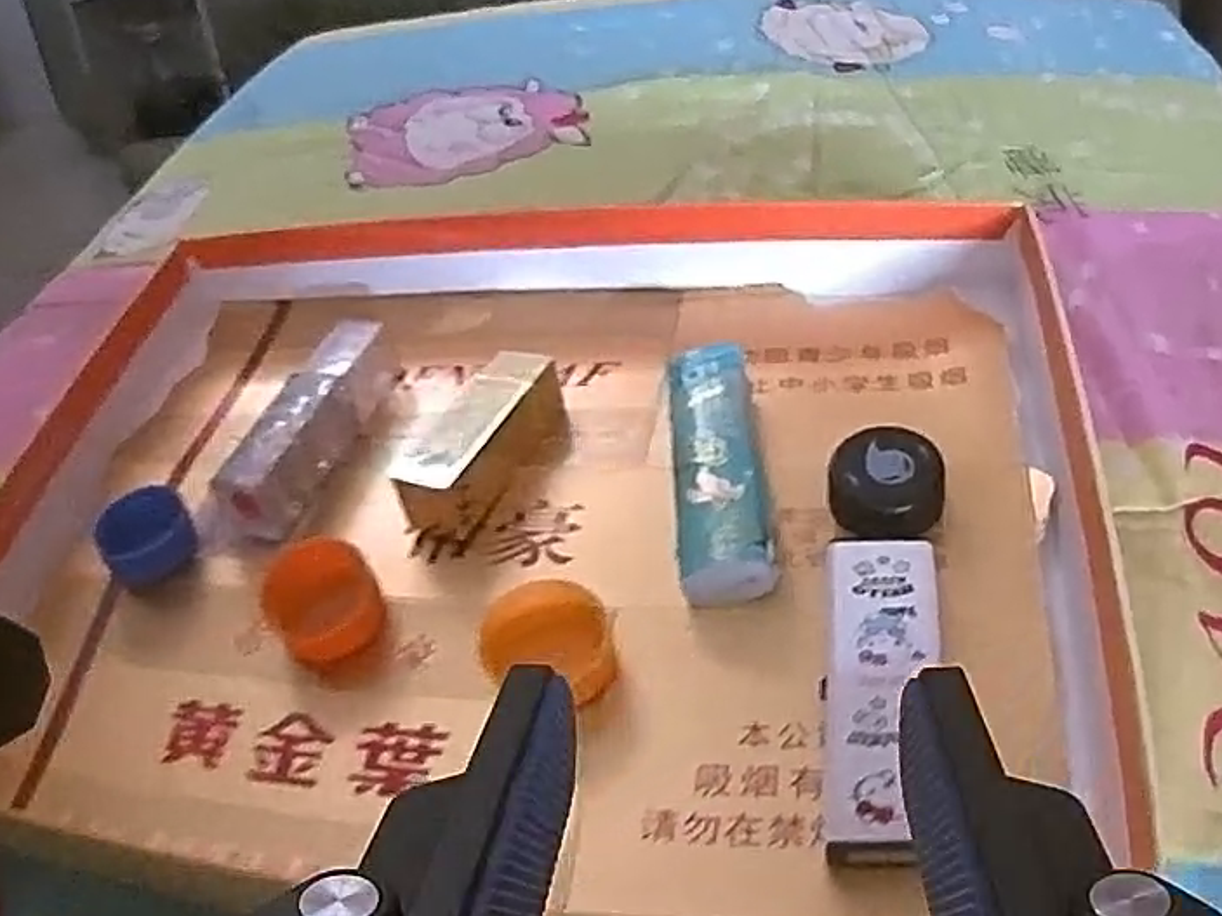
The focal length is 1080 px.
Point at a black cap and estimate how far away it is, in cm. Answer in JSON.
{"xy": [885, 485], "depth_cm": 26.0}
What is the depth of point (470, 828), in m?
0.088
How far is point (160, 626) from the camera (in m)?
0.256
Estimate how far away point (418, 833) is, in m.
0.089
